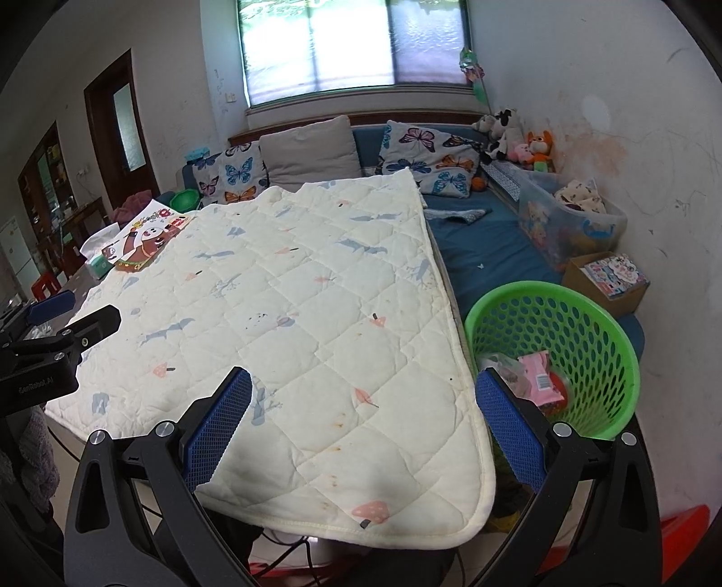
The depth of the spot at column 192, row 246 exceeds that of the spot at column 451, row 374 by 28.1 cm.
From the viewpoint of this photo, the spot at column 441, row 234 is 105.0 cm away.
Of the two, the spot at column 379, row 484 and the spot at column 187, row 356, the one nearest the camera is the spot at column 379, row 484.
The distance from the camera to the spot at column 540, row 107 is 100.7 cm.
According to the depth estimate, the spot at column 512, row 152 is 122.3 cm from the camera.
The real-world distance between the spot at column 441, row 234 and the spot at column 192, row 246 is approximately 87.3 cm.
